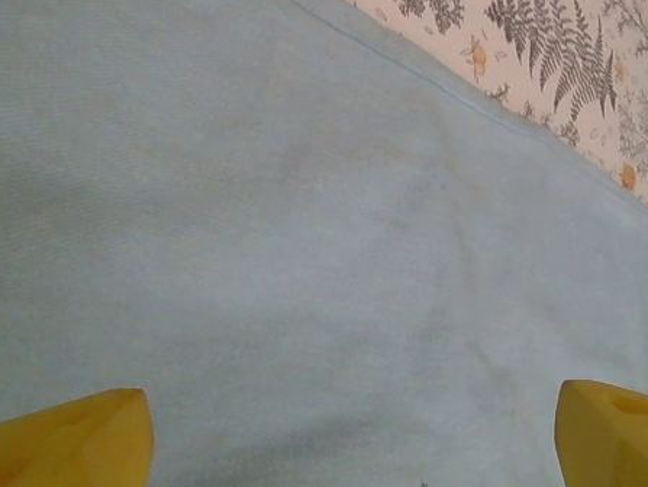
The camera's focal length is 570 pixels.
In the depth comparison of pixel (557, 28) and pixel (390, 293), the closer one is pixel (390, 293).
In this image, the depth of pixel (537, 271) is roughly 32.0 centimeters.
Measured from the camera, the closer of pixel (341, 297) and pixel (447, 93) is pixel (341, 297).
In camera coordinates, pixel (470, 238) has a depth of 28.5 centimeters.
Measured from the camera, pixel (389, 277) is 24.8 centimeters away.
